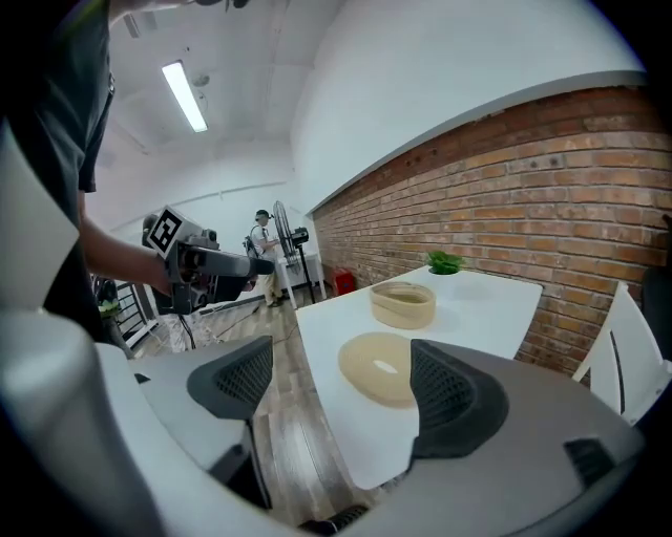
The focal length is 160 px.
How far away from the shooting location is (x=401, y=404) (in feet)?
0.678

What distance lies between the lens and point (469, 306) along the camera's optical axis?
0.411 m

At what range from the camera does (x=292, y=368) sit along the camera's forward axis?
119.0 cm

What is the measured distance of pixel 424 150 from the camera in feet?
2.329

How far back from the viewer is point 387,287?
0.564 metres

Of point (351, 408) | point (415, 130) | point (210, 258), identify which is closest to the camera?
point (210, 258)

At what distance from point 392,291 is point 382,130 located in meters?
0.919

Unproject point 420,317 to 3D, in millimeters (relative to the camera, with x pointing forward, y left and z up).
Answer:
(382, -221, -144)

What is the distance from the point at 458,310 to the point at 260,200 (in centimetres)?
318.5

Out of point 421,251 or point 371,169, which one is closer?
point 421,251

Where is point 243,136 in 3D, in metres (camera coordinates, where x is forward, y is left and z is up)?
(2.277, 1.779, 2.394)

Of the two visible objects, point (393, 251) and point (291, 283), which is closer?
point (393, 251)

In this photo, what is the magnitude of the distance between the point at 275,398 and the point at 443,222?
62.08 inches

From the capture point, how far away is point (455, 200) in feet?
2.153

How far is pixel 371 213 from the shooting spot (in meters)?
1.324

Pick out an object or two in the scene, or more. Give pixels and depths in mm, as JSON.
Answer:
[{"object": "box", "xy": [403, 302], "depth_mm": 395}, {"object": "lid", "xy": [380, 367], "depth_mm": 299}]

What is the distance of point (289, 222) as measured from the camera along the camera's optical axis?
2965 mm

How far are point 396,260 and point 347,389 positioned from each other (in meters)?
1.050
